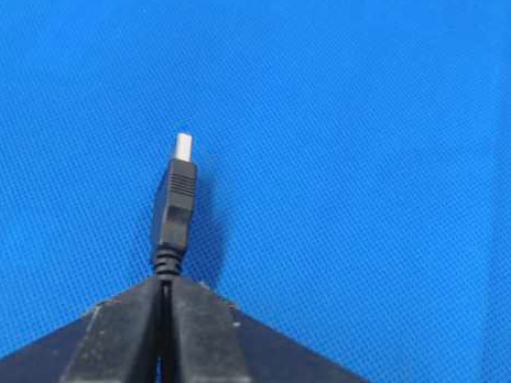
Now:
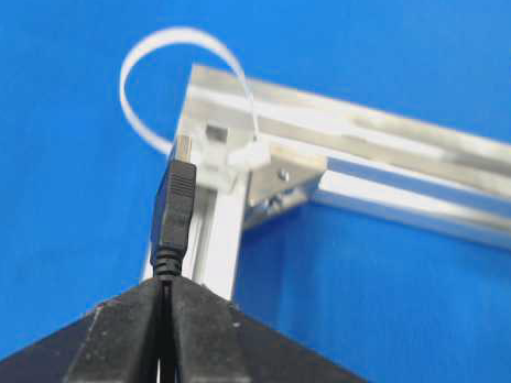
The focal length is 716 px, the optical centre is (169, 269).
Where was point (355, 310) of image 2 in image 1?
out of view
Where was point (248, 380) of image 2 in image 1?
on the gripper
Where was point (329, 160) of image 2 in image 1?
out of view
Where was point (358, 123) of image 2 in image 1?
out of view
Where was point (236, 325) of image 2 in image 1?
on the gripper
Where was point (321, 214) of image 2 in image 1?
out of view
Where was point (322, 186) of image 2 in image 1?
out of view
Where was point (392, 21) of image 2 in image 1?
out of view
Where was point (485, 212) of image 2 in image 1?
out of view
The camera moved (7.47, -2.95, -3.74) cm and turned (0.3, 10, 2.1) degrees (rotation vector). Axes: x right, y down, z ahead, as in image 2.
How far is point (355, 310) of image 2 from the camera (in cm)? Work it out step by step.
Same point in image 1: out of view, so can't triangulate
Depth: about 26.5 cm
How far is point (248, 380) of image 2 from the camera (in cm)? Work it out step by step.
Same point in image 1: it moves with the camera, so can't triangulate
Depth: about 8.6 cm
